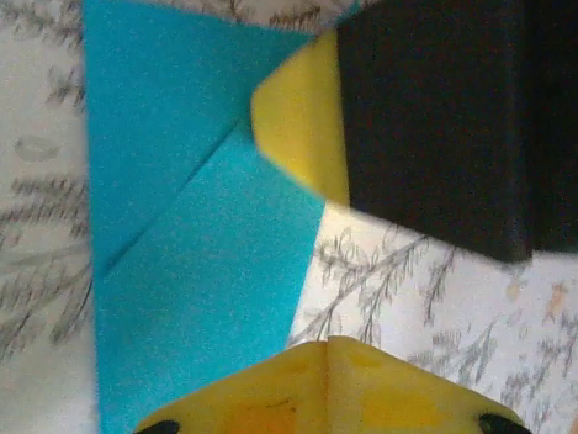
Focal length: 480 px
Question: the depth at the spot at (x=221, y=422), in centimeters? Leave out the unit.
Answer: 6.9

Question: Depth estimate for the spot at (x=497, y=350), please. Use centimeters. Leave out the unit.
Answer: 19.8

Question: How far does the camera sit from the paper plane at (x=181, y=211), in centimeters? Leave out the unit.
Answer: 11.5

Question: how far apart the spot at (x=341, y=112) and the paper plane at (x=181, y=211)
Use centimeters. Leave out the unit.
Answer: 4.7

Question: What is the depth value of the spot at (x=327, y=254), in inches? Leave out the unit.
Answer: 5.6

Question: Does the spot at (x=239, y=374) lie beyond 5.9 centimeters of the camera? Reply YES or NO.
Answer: YES

